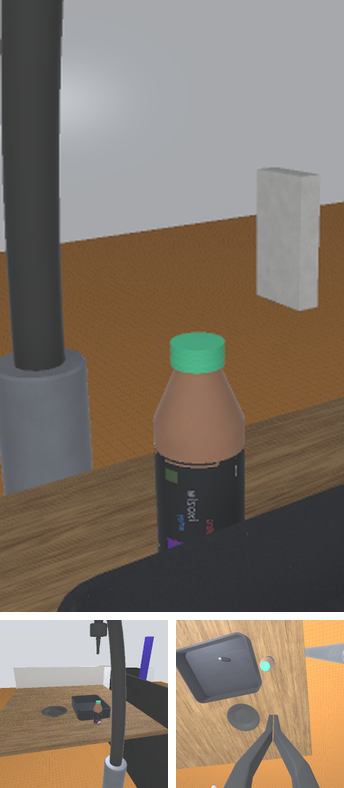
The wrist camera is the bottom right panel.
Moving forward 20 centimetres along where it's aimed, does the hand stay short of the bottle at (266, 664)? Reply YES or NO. YES
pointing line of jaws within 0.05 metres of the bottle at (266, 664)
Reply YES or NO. YES
